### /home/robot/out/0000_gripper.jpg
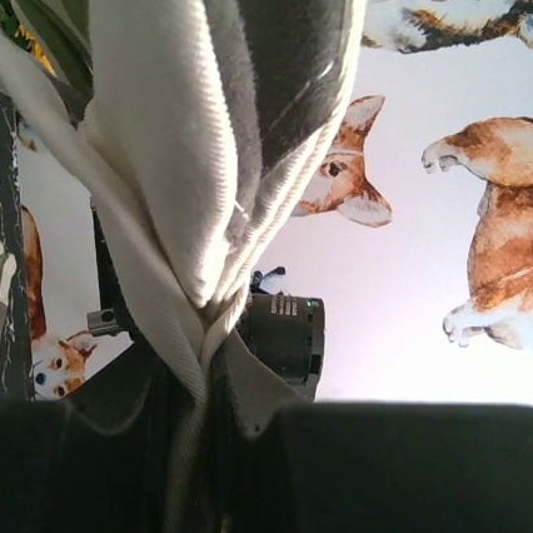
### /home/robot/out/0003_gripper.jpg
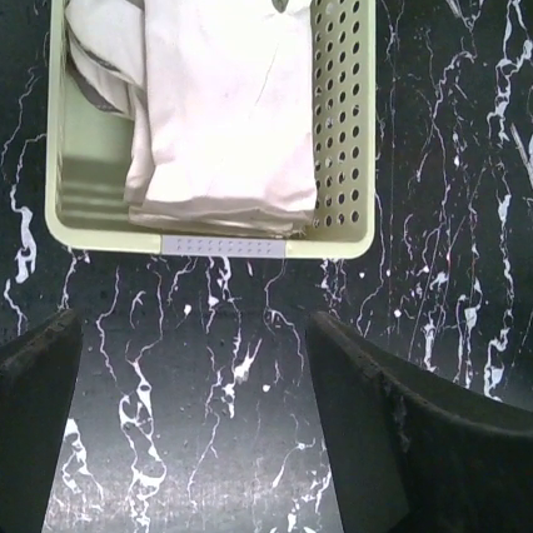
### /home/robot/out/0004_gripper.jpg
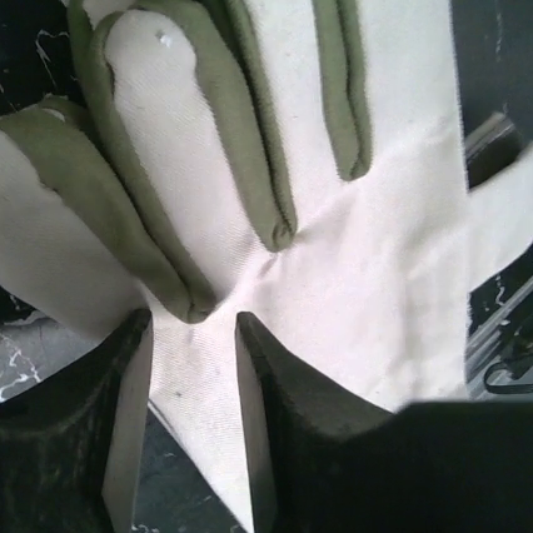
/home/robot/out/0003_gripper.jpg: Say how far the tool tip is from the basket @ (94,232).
about 140 mm
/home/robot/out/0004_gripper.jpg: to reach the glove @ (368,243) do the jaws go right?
yep
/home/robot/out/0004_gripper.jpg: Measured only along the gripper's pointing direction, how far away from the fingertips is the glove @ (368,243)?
about 34 mm
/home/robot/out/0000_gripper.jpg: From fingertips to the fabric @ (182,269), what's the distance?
about 53 mm
